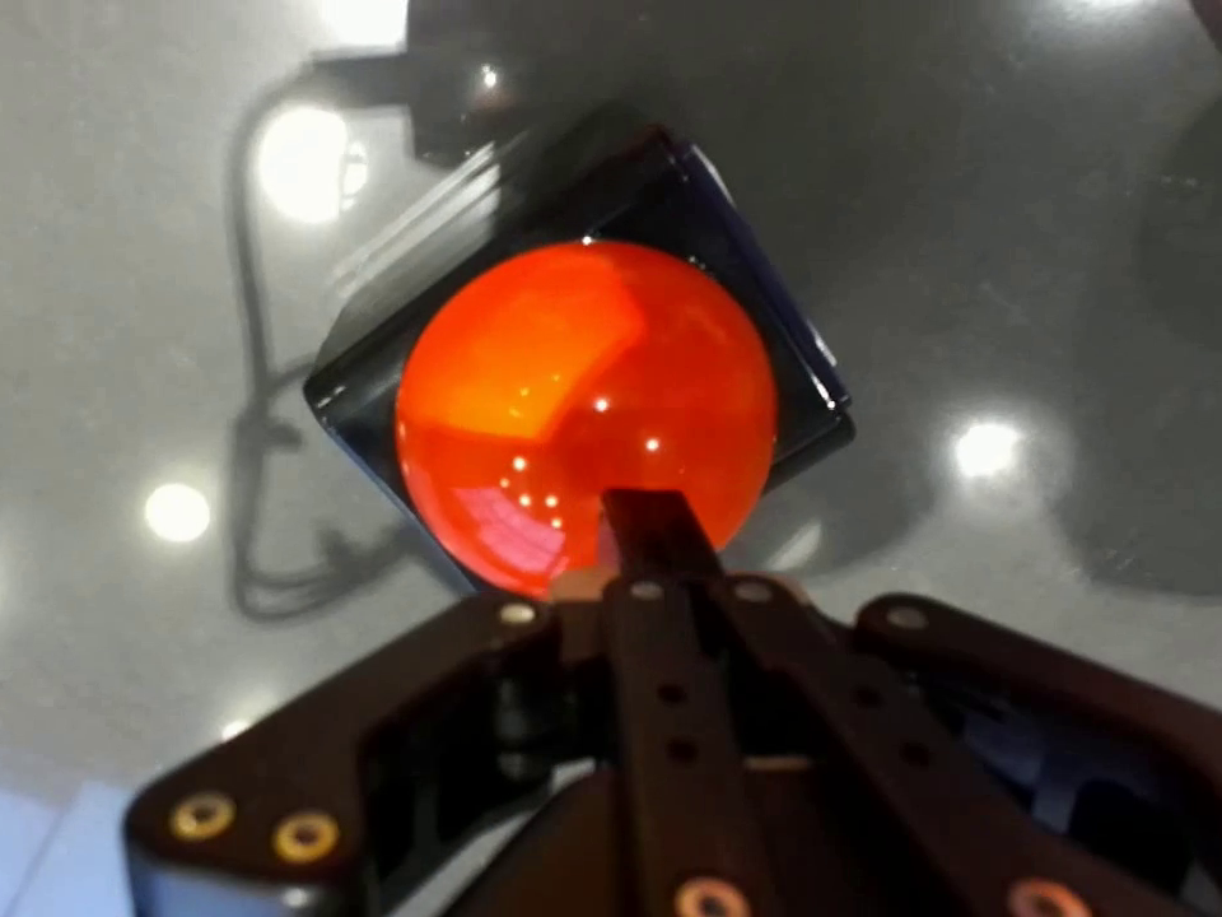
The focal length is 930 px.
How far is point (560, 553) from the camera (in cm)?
21.3
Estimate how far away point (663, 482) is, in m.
0.21
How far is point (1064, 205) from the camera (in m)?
0.28
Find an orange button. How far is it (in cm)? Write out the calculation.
Pixel: (586, 377)
Edges: (400, 460), (766, 360)
Span in the image = sqrt((766 - 400)**2 + (460 - 360)**2) = 379 px
True span ~ 8.5 cm
Distance = focal length * true span / span in the image = 930 * 8.5 / 379 = 20.9 cm
